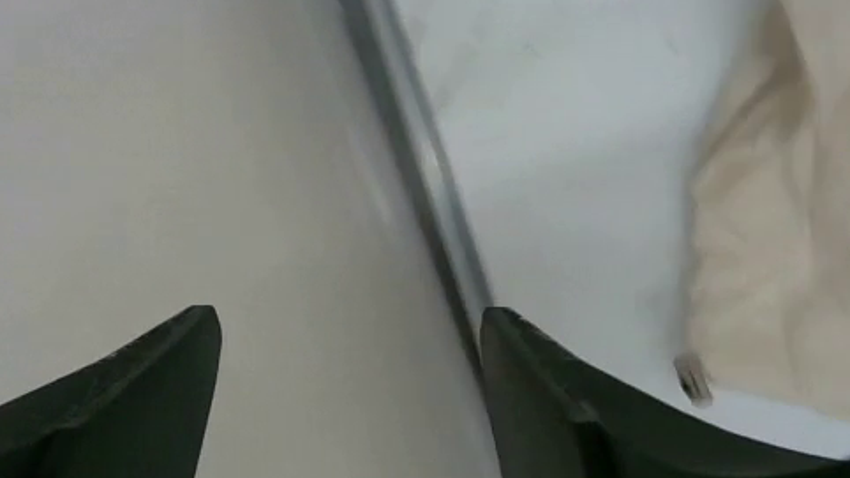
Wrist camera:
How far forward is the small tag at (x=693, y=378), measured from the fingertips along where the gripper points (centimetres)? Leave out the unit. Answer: 6.3
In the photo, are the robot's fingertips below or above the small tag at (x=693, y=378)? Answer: above
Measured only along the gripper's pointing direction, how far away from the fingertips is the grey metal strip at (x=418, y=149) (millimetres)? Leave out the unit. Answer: 192
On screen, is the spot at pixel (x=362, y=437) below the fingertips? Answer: yes
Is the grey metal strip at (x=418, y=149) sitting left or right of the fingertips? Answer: right
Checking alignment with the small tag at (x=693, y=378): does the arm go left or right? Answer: right
